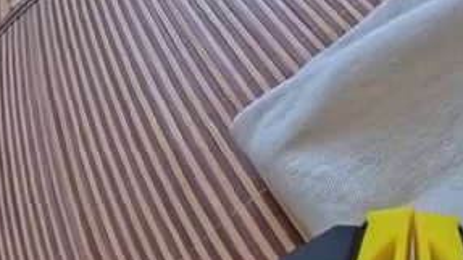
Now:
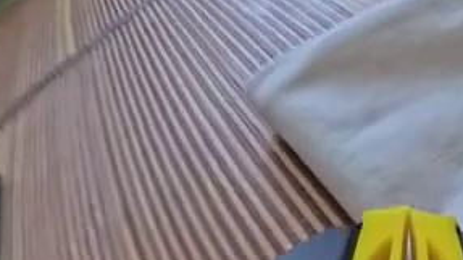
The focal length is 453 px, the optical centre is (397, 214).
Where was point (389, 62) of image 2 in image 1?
[427, 104]
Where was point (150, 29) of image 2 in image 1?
out of view
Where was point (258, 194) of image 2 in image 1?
[257, 257]
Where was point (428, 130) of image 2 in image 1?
out of view
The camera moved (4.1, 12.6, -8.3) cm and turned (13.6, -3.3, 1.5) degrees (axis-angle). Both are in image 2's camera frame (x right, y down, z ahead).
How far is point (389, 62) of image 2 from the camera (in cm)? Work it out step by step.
Same point in image 1: (427, 104)
Lens distortion: too large to triangulate
Depth by eye ≈ 37.0 cm
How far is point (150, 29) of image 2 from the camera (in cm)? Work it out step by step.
Same point in image 1: out of view, so can't triangulate
Depth by eye ≈ 65.7 cm
